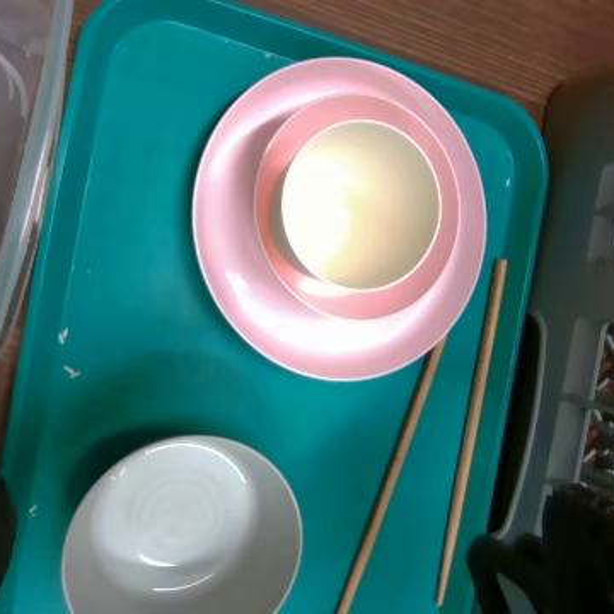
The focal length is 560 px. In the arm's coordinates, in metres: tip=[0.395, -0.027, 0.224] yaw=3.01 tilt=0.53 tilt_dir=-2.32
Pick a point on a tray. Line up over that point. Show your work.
Tray: at (171, 377)
Spot straight below the gripper: (149, 353)
Offset right in the picture ≈ 0.013 m
Offset up in the picture ≈ -0.013 m
Picture right, in the arm's axes = (cos(yaw), sin(yaw)) = (cos(3.01), sin(3.01)) = (-0.991, 0.131)
Picture up, in the arm's axes = (-sin(yaw), cos(yaw)) = (-0.131, -0.991)
Move = offset right × picture right + offset up × picture up = 0.013 × (-0.991, 0.131) + (-0.013) × (-0.131, -0.991) = (-0.011, 0.015) m
Target = tip + move = (0.395, -0.027) + (-0.011, 0.015) = (0.384, -0.012) m
Distance to move = √((-0.011)² + 0.015²) = 0.019 m
Already lined up (within 0.02 m)? 0.019 < 0.02, so yes
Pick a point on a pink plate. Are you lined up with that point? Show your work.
Pink plate: at (331, 348)
Spot straight below the gripper: (149, 353)
Offset right in the picture ≈ 0.107 m
Offset up in the picture ≈ 0.002 m
Picture right, in the arm's axes = (cos(yaw), sin(yaw)) = (cos(3.01), sin(3.01)) = (-0.991, 0.131)
Picture up, in the arm's axes = (-sin(yaw), cos(yaw)) = (-0.131, -0.991)
Move = offset right × picture right + offset up × picture up = 0.107 × (-0.991, 0.131) + 0.002 × (-0.131, -0.991) = (-0.106, 0.012) m
Target = tip + move = (0.395, -0.027) + (-0.106, 0.012) = (0.289, -0.015) m
Distance to move = √((-0.106)² + 0.012²) = 0.107 m
Lined up (within 0.02 m)? 0.107 ≥ 0.02, so no
